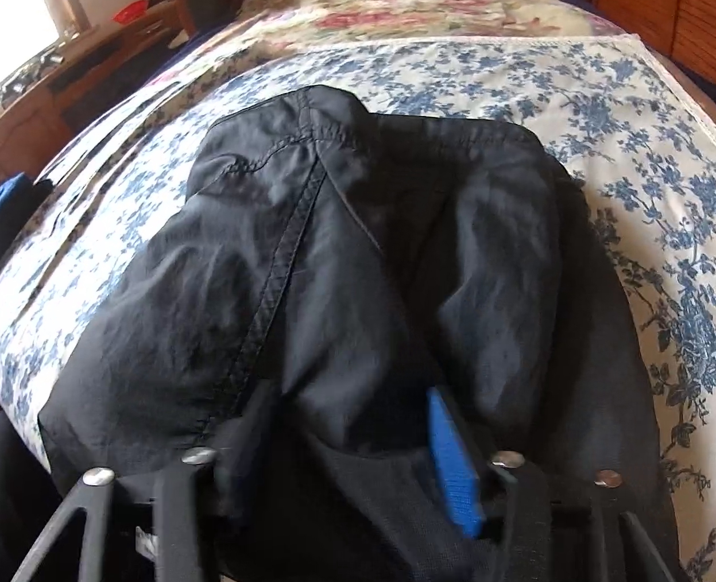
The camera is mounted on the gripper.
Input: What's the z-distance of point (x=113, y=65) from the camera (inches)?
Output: I'd estimate 41.8 in.
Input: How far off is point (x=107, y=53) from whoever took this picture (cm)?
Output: 100.2 cm.
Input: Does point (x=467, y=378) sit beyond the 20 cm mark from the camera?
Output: No.
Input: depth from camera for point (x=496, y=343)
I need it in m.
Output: About 0.121 m from the camera.
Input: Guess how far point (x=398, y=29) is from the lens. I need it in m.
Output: Roughly 0.637 m from the viewpoint.
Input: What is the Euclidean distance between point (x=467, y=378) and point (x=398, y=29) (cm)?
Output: Best guess: 81.1 cm.
